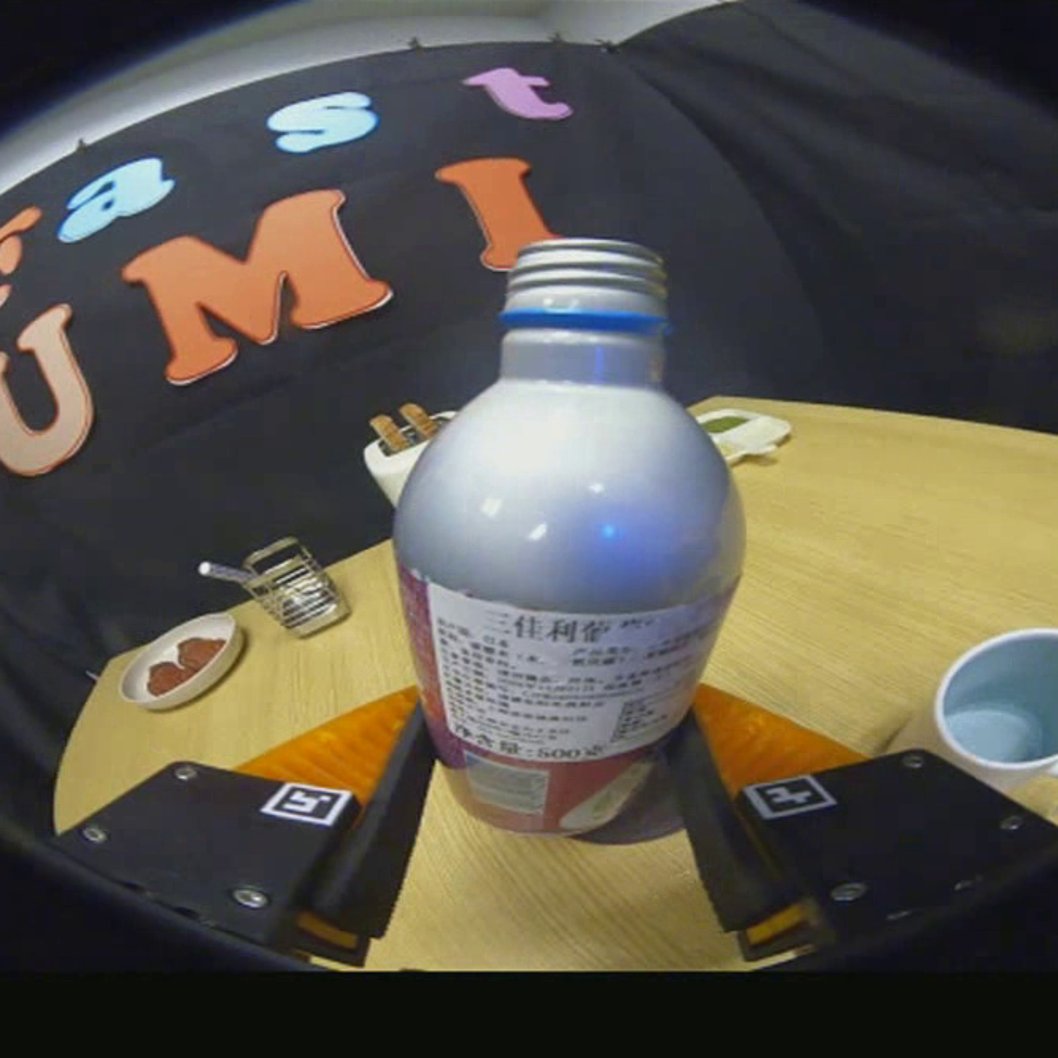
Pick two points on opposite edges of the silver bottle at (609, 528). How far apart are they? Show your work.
Real size ≈ 6.1 cm
Edges: (397, 566), (741, 506)
Size in pixels = √((741 − 397)² + (566 − 506)²) = 349 px
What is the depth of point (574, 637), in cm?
7.9
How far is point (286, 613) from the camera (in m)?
0.46
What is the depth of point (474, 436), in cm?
8.5
